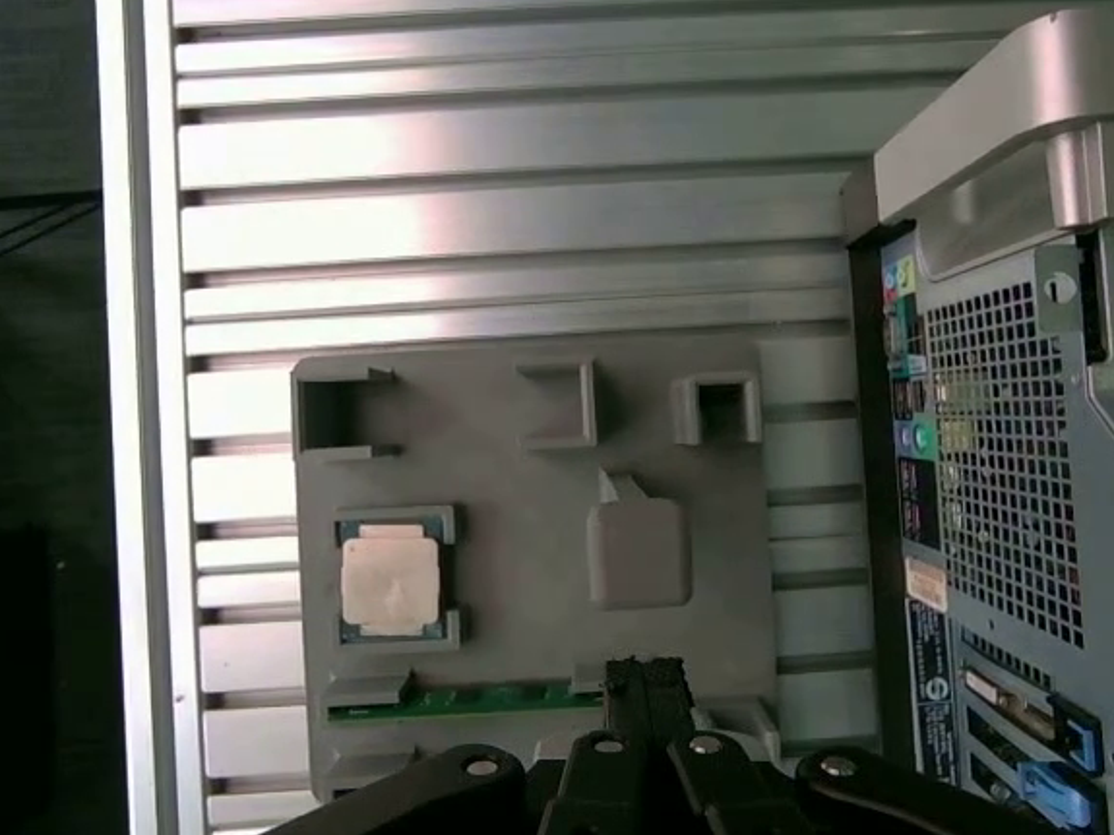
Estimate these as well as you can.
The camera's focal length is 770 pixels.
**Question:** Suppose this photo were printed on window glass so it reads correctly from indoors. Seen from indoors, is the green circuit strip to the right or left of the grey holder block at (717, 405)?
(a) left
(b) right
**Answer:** a

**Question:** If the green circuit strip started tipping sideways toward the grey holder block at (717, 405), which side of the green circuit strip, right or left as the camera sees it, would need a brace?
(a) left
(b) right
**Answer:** b

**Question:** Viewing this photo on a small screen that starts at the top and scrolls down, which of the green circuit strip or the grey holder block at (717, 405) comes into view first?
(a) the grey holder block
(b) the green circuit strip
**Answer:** a

